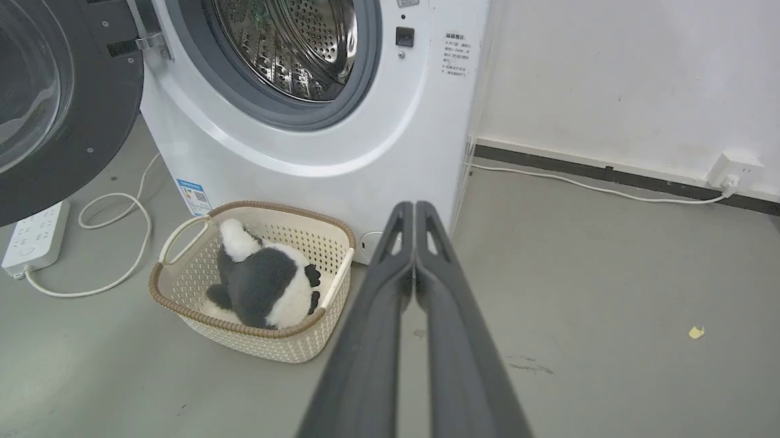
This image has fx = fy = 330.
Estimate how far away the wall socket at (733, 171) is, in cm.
82.1
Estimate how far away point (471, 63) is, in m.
0.395
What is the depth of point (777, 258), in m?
0.794
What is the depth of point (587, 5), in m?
0.746
